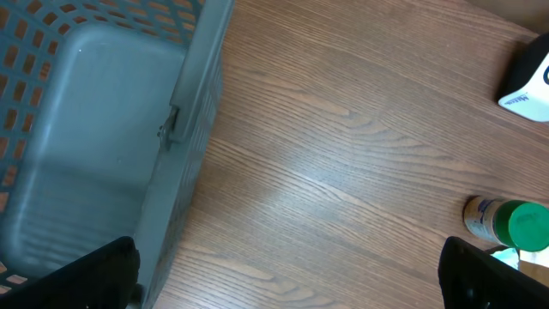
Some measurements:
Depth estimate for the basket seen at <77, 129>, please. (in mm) roughly 400 mm
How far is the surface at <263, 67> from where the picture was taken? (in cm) roughly 44.0 cm
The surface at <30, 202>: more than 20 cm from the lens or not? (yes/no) yes
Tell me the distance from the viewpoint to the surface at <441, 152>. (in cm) roughly 45.1 cm
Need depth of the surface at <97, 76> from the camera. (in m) roughly 0.404 m
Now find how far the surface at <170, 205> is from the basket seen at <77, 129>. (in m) roughly 0.337 m
